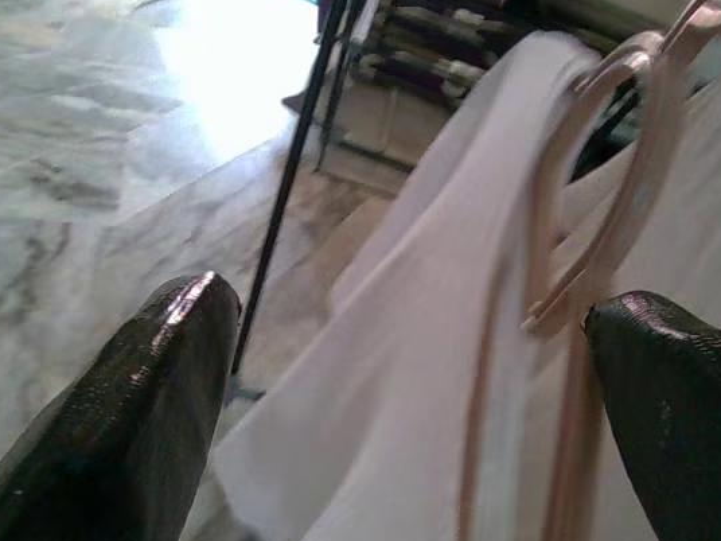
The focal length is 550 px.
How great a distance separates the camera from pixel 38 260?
38.54 inches

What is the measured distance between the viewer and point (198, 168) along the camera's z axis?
1279 mm

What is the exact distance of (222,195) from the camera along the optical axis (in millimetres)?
1244

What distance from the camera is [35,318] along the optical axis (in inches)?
35.66

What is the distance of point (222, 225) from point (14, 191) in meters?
0.400

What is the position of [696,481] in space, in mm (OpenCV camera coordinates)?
(43, 27, 71)

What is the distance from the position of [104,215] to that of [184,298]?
1126mm

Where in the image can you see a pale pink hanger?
(622, 170)

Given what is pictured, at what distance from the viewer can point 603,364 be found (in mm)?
97

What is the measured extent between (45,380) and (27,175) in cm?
47.5

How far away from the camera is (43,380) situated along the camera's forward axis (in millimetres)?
849

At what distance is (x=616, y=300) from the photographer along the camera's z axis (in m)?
0.098

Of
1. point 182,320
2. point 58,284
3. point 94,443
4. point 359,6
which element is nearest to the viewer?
point 94,443

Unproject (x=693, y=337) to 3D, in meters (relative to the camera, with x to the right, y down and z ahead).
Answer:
(0.047, 0.009, 0.078)

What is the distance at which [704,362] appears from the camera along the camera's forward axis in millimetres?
73

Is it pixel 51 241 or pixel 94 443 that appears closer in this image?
pixel 94 443

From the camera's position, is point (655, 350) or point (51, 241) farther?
point (51, 241)
